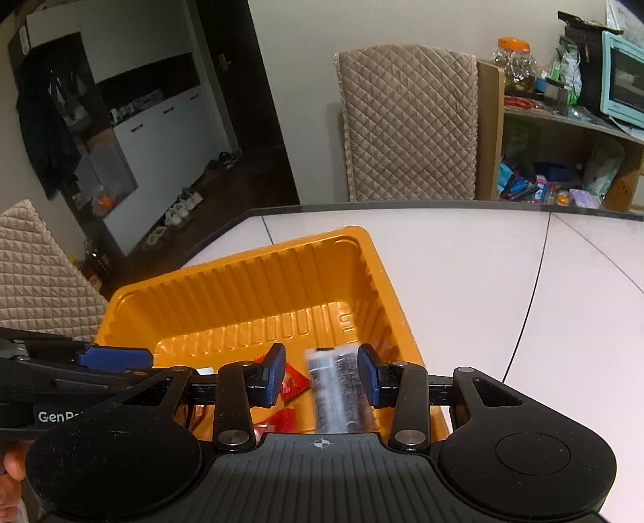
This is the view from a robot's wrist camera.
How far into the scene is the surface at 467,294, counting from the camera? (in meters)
0.273m
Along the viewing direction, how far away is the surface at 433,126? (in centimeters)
79.7cm
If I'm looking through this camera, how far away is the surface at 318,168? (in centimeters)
127.9cm
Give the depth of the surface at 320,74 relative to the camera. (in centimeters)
95.4cm
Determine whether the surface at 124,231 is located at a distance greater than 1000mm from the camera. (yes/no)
yes
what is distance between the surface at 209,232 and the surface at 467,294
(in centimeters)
188.1cm
